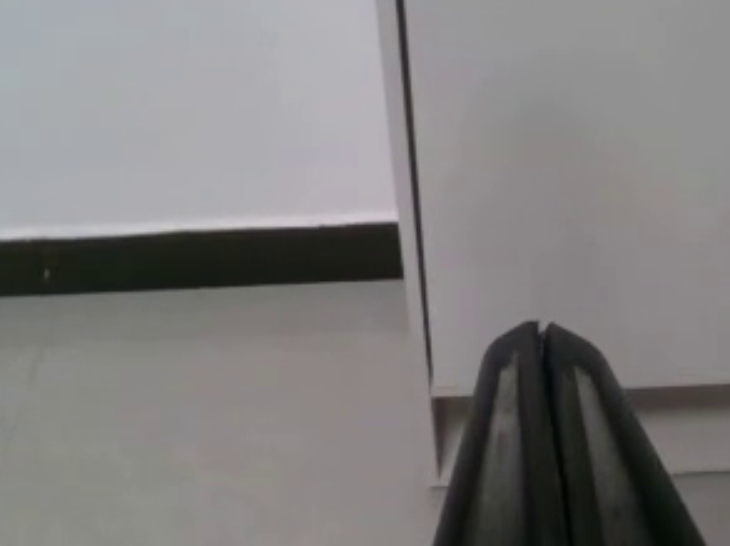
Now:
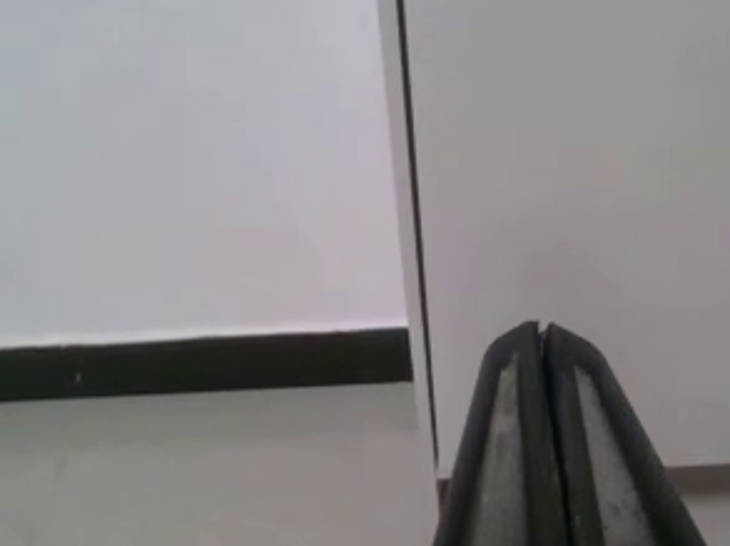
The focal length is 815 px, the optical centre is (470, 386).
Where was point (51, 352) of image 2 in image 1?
[14, 247]
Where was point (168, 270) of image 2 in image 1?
[136, 158]
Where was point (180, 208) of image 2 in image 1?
[146, 88]
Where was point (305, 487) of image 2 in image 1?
[292, 394]
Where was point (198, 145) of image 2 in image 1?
[161, 16]
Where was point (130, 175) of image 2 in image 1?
[87, 50]
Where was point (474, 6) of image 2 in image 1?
out of view
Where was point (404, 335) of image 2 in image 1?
[394, 230]
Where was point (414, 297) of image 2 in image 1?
[408, 207]
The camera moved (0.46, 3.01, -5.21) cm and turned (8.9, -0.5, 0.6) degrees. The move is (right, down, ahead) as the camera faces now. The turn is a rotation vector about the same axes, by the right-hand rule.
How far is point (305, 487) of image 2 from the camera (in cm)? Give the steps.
Match in image 1: (292, 394)
Lens distortion: small
Corrected for the turn = (292, 394) rotated by (-8.9, 0.5, -0.6) degrees = (298, 524)
Shift in y = 524 − 487 = 37 px
Pixels from centre = 524 − 386 = 138 px
Depth = (focal length × move down − pixels from centre × move ahead) ÷ shift = (815 × 3.01 − 138 × (-5.21)) ÷ 37 = (2453.15 − (-718.98)) ÷ 37 = 3172.13 ÷ 37 = 85.7 cm
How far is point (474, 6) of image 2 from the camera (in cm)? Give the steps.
Match in image 1: out of view, so can't triangulate
Depth ≈ 43.8 cm
